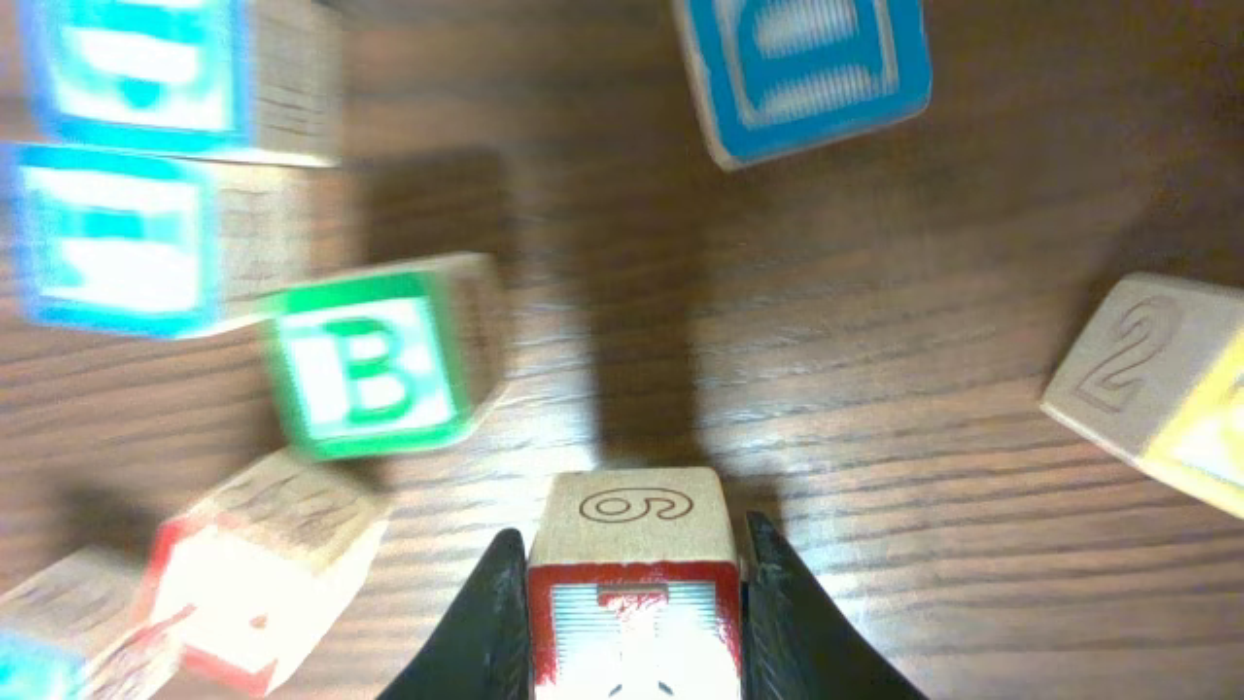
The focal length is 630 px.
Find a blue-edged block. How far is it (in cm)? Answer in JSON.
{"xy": [158, 236], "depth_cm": 10.4}
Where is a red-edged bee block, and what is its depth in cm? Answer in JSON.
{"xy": [261, 560], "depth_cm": 11.8}
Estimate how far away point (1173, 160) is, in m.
0.113
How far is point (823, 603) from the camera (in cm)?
6.8
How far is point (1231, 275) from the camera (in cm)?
11.7
